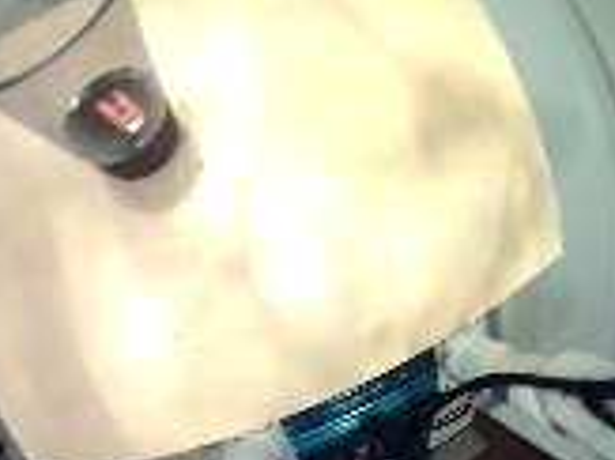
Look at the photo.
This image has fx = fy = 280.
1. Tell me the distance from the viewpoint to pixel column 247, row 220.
~14.3 inches.
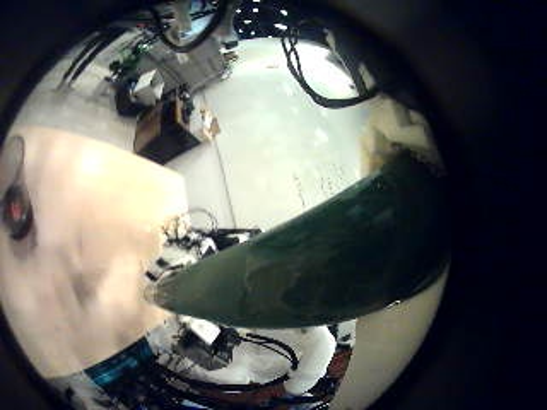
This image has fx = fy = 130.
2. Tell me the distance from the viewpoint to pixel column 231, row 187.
~45.8 inches.
